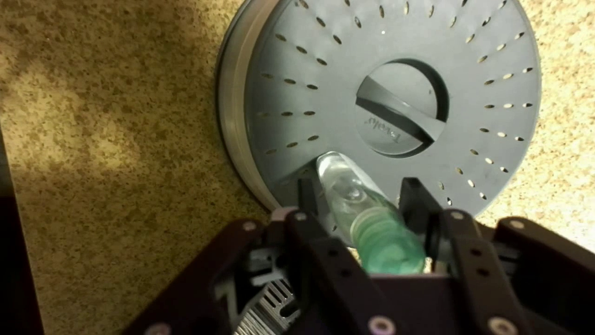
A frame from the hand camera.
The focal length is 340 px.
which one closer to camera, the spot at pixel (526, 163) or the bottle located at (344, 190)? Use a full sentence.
Between the spot at pixel (526, 163) and the bottle located at (344, 190), the one closer to the camera is the bottle located at (344, 190).
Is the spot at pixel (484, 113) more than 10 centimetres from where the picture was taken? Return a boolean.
True
